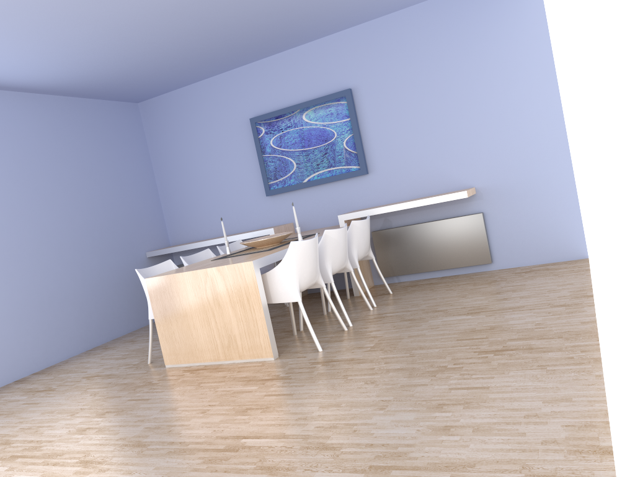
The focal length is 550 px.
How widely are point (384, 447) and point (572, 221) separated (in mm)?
3651

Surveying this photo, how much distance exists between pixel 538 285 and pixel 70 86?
16.0ft

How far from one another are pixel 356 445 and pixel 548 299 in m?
2.27

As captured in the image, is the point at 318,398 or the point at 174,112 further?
the point at 174,112

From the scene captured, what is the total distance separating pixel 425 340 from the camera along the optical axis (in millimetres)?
3587

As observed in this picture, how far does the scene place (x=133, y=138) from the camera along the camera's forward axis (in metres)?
6.80

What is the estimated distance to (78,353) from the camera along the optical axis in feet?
18.4

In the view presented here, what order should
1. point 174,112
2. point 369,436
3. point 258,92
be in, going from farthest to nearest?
point 174,112 > point 258,92 > point 369,436

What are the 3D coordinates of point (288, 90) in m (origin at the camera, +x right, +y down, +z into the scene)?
(-0.32, -1.63, 6.07)

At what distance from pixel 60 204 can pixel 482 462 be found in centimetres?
509

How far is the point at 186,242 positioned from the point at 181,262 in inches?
11.1

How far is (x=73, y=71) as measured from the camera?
5213 mm

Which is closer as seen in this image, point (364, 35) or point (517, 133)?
point (517, 133)

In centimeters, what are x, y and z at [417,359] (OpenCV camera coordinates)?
(59, 71, 324)

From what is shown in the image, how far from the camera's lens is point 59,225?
5.65 meters

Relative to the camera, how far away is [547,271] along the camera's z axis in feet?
16.0

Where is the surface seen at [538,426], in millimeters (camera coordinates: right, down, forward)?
(865, 734, 2151)

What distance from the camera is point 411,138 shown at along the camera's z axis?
5.58 meters

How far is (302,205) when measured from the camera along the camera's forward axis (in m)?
6.21

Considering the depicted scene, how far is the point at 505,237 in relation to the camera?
534cm

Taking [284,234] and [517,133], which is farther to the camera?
[517,133]

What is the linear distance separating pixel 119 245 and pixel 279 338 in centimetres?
279

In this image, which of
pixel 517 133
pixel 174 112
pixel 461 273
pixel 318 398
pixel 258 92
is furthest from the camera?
pixel 174 112
